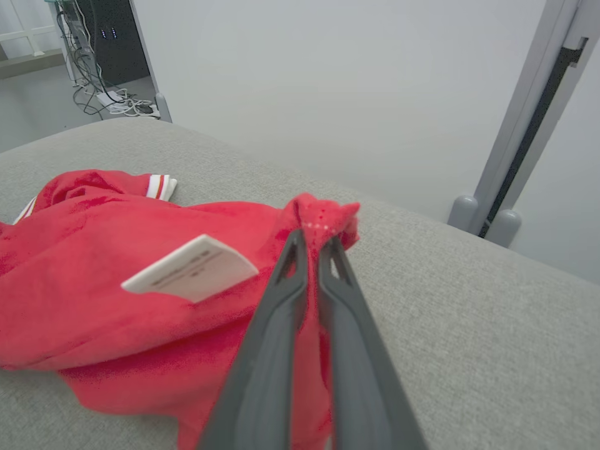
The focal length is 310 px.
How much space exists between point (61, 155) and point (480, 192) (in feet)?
2.069

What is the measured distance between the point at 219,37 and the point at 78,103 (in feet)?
5.430

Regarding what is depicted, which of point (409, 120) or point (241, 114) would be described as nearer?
point (409, 120)

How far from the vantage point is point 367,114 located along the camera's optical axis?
0.572m

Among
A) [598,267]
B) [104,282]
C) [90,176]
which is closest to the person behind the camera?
[104,282]

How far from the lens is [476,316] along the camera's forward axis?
208 millimetres

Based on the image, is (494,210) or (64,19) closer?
(494,210)

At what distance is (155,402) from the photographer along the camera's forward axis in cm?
13.3

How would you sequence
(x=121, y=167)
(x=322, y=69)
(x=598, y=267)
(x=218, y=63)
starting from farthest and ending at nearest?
1. (x=218, y=63)
2. (x=322, y=69)
3. (x=598, y=267)
4. (x=121, y=167)

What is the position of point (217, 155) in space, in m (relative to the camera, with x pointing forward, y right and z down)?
(0.426, -0.113, -0.096)

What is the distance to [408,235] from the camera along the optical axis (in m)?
0.283

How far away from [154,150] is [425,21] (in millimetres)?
436

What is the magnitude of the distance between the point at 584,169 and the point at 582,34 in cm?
17.6

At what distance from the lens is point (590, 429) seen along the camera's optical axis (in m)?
0.150

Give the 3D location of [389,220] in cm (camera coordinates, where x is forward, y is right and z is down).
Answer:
(30.3, 9.0, -0.4)

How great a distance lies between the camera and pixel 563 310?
0.213 m

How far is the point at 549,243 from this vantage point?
0.479 m

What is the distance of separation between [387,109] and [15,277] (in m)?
0.542

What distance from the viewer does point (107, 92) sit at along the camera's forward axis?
1812mm

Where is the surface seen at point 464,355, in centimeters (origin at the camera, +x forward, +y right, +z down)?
(18.5, 10.3, 8.2)

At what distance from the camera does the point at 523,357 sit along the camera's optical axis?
0.184 m
